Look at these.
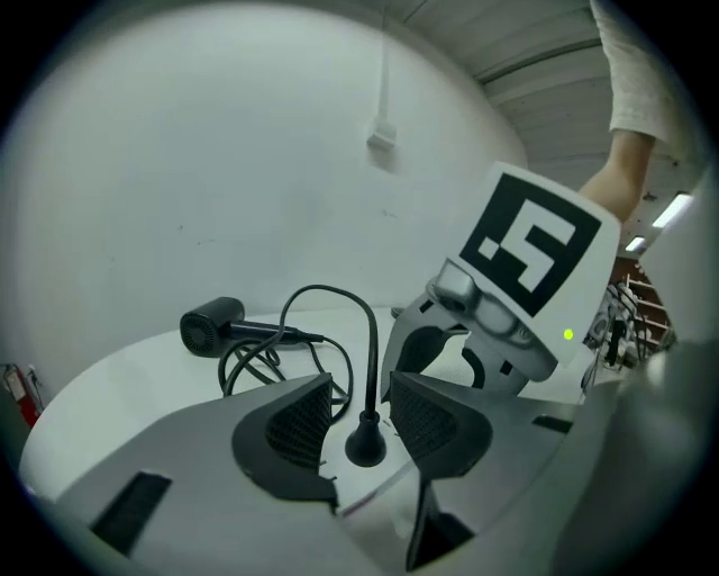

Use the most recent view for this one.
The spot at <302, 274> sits forty-four centimetres from the camera.
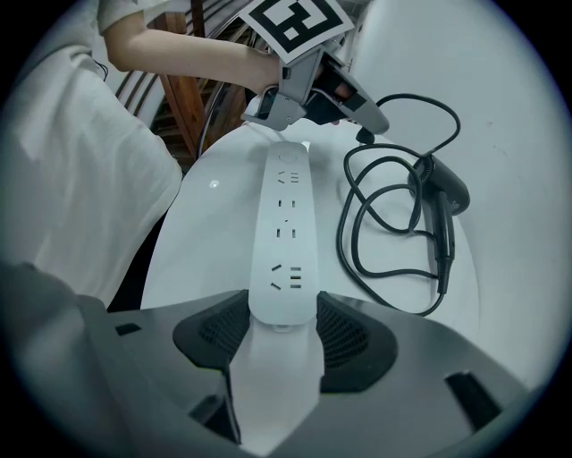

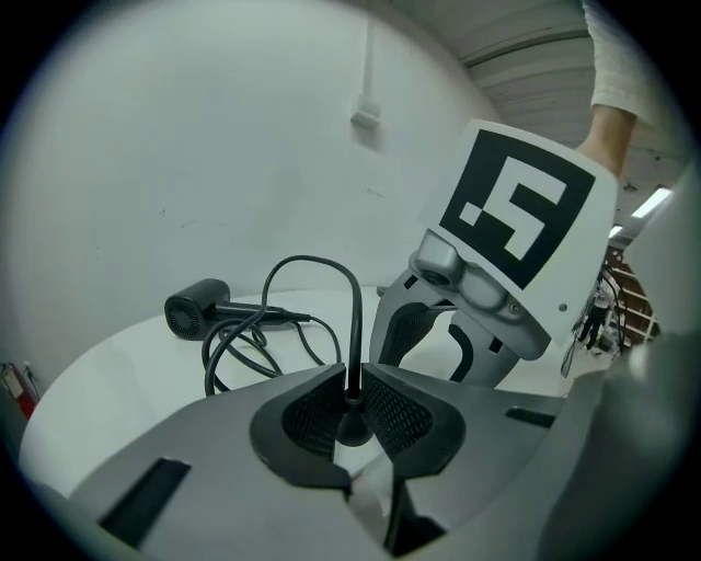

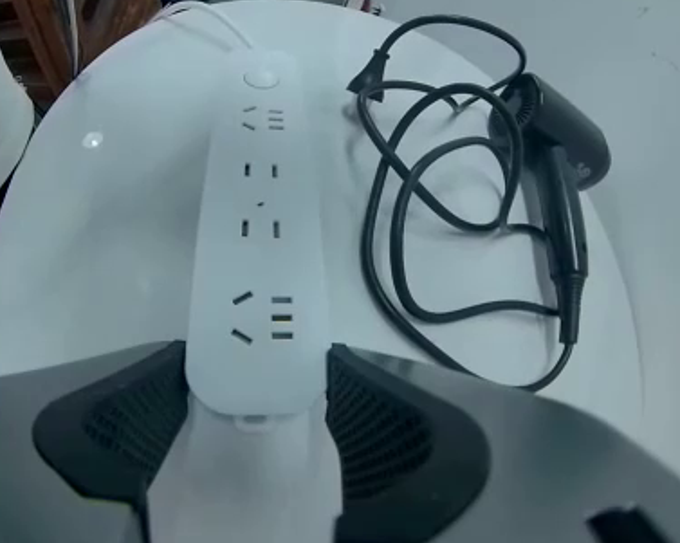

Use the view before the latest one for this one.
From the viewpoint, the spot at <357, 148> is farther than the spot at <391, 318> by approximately twenty-nine centimetres.
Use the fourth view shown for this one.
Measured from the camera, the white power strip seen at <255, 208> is ten centimetres away.
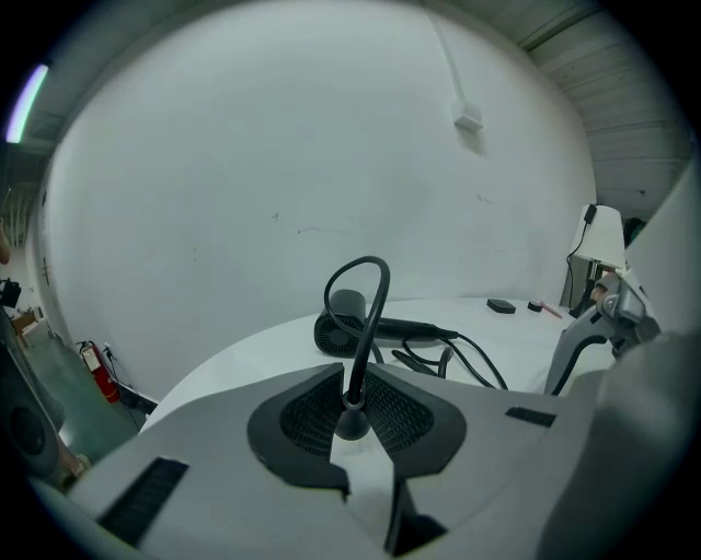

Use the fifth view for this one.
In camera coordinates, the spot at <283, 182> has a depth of thirty-three centimetres.
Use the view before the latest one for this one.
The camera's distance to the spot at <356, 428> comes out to eight centimetres.
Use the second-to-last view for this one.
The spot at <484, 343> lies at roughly sixteen centimetres from the camera.
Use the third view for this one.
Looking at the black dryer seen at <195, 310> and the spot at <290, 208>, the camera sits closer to the black dryer seen at <195, 310>.
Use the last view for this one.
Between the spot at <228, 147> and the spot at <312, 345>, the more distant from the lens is the spot at <228, 147>.
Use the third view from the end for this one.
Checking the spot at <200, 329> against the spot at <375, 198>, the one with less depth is the spot at <200, 329>.
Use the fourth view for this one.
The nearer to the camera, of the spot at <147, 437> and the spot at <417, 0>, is the spot at <147, 437>.
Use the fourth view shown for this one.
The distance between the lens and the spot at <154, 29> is sixteen centimetres.
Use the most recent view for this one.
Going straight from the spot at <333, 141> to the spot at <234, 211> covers twenty-nine centimetres.
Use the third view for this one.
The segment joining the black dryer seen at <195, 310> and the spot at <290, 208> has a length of thirty-two centimetres.
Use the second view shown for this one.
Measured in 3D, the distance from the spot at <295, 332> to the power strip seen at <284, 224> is ten centimetres.
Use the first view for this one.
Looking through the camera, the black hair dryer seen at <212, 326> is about nineteen centimetres away.
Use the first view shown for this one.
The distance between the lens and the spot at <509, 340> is eight centimetres.
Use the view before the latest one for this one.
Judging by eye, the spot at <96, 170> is eleven centimetres from the camera.
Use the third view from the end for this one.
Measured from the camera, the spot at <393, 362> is fifteen centimetres away.
